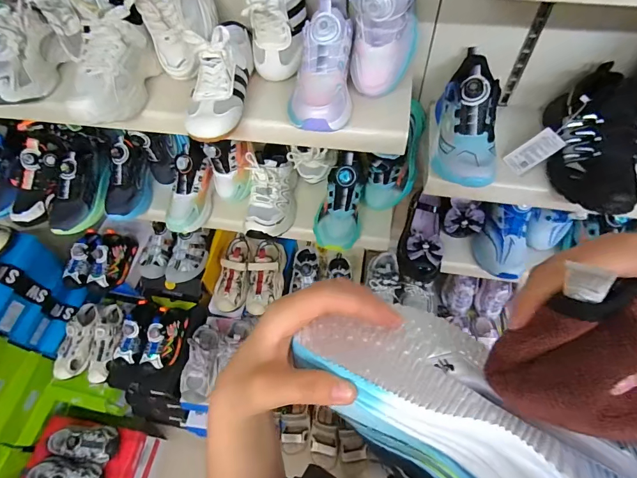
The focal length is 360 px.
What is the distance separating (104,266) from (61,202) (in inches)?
9.97

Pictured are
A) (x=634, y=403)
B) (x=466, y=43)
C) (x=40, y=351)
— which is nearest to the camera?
(x=634, y=403)

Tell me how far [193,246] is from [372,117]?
0.662 meters

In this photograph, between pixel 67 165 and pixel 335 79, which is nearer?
pixel 335 79

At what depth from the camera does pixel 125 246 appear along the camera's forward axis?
1039mm

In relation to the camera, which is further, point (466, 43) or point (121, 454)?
point (121, 454)

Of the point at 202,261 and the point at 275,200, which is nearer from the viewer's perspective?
the point at 275,200

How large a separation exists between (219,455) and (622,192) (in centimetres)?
59.0

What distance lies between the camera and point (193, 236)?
103.3cm

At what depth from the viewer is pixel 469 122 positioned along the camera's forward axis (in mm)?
551

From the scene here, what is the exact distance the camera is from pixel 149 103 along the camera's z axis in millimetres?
605

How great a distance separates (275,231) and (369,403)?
1.885 ft

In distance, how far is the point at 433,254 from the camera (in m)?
0.737

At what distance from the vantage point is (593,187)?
52.2 cm

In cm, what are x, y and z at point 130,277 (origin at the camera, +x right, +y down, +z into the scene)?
(-53.6, 10.8, 103.3)

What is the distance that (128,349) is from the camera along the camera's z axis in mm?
949

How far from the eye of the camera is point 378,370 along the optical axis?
0.206m

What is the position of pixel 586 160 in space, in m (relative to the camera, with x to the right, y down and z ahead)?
(0.388, -0.113, 0.528)

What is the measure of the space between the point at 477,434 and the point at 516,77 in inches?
25.31

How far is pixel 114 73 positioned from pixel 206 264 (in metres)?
0.600

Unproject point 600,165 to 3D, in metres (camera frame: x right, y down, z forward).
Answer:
(0.400, -0.103, 0.515)

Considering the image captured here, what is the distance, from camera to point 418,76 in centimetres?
65.4

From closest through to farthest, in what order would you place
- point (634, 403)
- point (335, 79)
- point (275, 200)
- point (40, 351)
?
point (634, 403) → point (335, 79) → point (275, 200) → point (40, 351)
